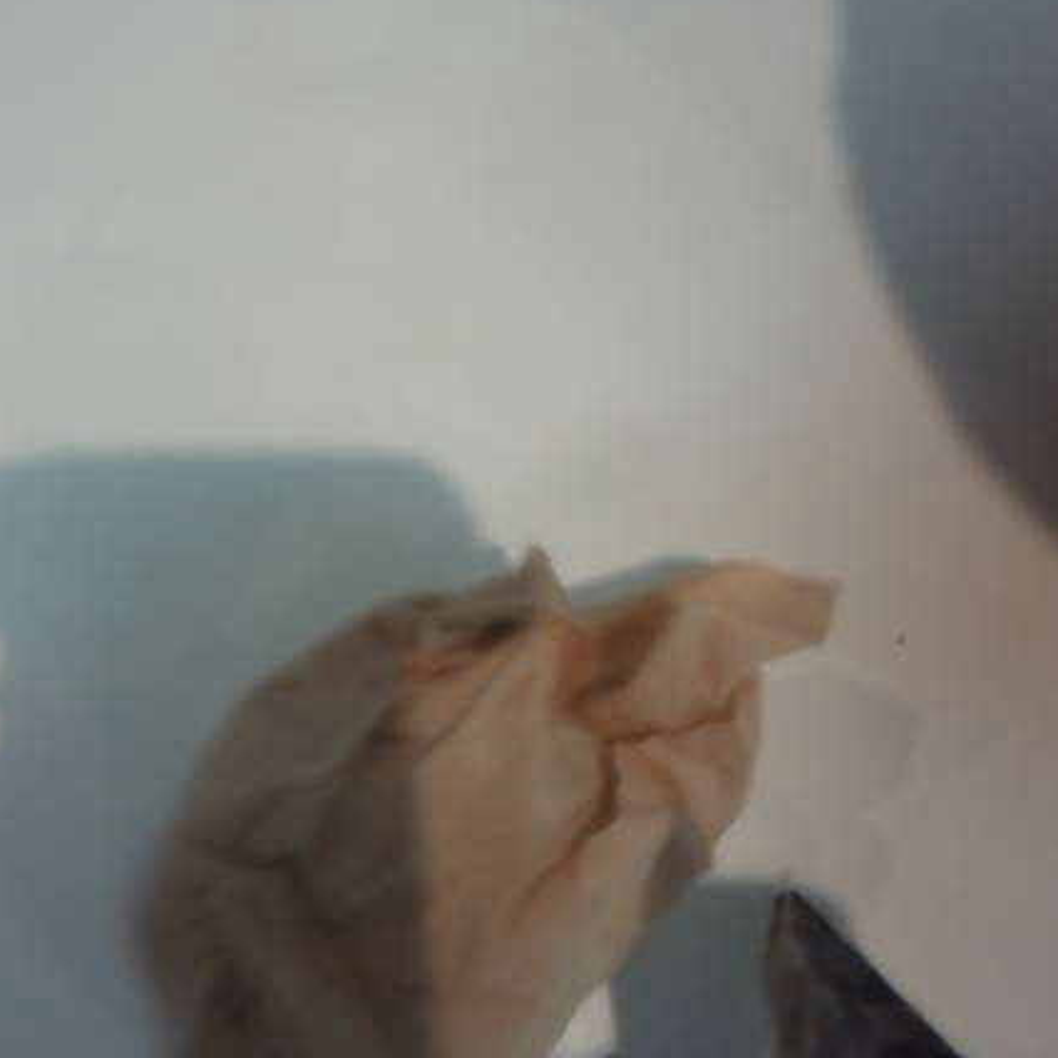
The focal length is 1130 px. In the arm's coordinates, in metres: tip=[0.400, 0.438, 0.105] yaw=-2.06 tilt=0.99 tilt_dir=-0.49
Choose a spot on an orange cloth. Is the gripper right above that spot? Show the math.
Orange cloth: at (438, 828)
Where the gripper would land: (342, 916)
Offset right in the image ~ 0.010 m
Offset up in the image ~ 0.009 m
Image right, in the arm's axes = (cos(yaw), sin(yaw)) = (cos(-2.06), sin(-2.06)) = (-0.470, -0.883)
Image up, in the arm's axes = (-sin(yaw), cos(yaw)) = (0.883, -0.470)
Move = offset right * image right + offset up * image up = 0.010 * (-0.470, -0.883) + 0.009 * (0.883, -0.470) = (0.003, -0.013) m
Goal = tip + move = (0.400, 0.438) + (0.003, -0.013) = (0.403, 0.425) m
Length of the move = sqrt(0.003**2 + (-0.013)**2) = 0.013 m
Lined up (within 0.02 m)? 0.013 < 0.02, so yes
